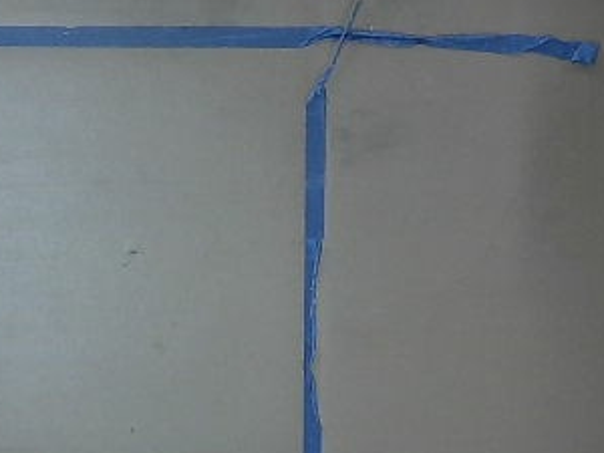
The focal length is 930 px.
Check whether the distance from the camera to the spot at pixel (x=158, y=123) exceeds 200 mm. Format: JSON
Answer: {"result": true}
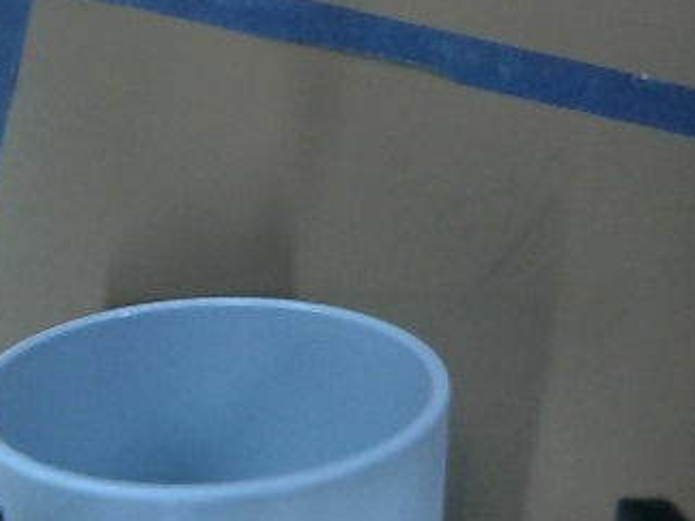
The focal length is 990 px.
Check whether the distance from the camera to the spot at pixel (x=511, y=308) exceeds 360 mm. Format: JSON
Answer: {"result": false}
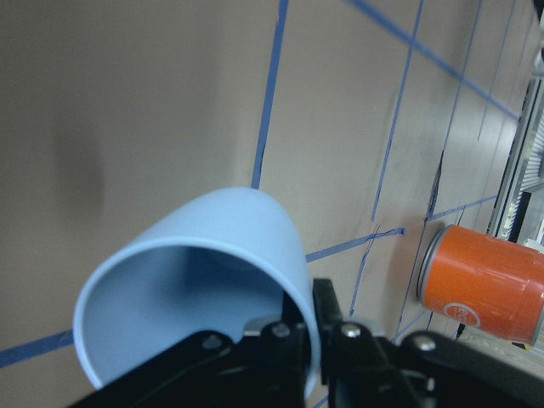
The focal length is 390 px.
Check whether the distance from the camera to the spot at pixel (x=132, y=45) exceeds 600 mm. Format: JSON
Answer: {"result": false}
